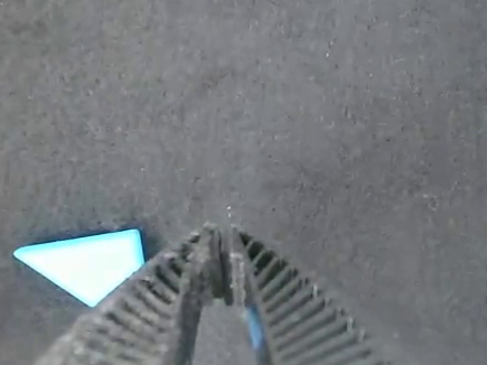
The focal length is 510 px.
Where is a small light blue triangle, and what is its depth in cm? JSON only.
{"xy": [89, 265], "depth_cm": 15.0}
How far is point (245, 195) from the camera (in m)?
0.162
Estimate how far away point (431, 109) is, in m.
0.167
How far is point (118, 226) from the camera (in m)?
0.157
